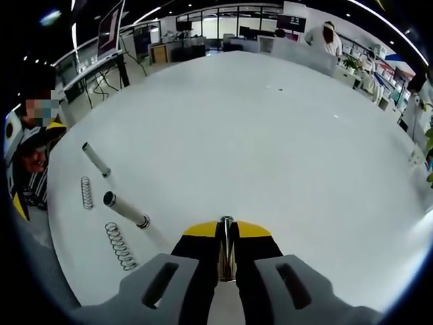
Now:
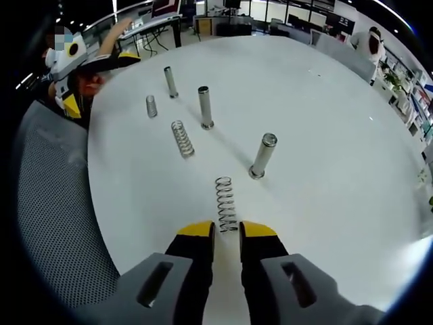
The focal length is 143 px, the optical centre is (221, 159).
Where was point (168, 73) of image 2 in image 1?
[89, 151]
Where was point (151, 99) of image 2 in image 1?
[85, 182]
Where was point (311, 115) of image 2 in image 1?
[284, 163]
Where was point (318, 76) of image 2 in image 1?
[283, 90]
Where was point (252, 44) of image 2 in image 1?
[203, 68]
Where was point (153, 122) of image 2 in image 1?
[91, 217]
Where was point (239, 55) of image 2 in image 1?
[185, 88]
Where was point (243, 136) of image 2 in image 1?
hidden
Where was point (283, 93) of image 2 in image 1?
[240, 136]
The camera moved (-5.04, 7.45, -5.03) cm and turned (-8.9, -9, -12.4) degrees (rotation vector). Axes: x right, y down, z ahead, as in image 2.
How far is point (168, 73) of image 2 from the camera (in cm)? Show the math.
Same point in image 1: (89, 151)
Lens distortion: too large to triangulate
Depth ≈ 18.7 cm
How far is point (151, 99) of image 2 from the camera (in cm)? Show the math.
Same point in image 1: (85, 182)
Lens distortion: too large to triangulate
Depth ≈ 22.1 cm
